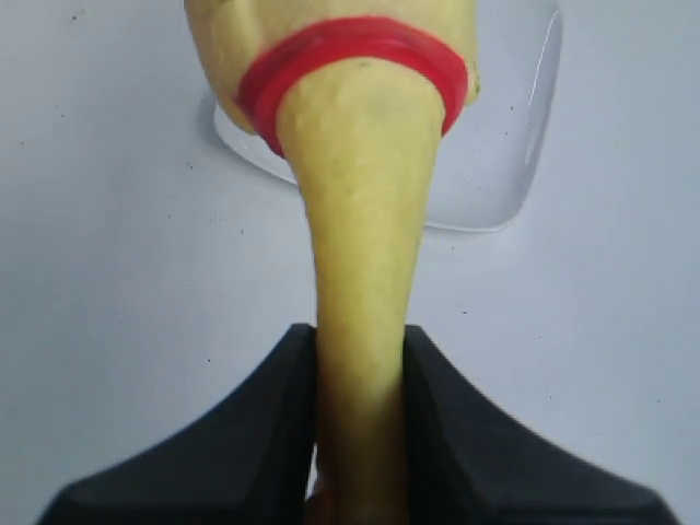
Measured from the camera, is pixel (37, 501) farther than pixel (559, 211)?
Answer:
no
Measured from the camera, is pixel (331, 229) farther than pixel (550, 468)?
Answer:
yes
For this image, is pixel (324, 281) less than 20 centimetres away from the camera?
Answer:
yes
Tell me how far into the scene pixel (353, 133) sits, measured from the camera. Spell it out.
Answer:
eleven centimetres
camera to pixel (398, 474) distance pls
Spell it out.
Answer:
ten centimetres
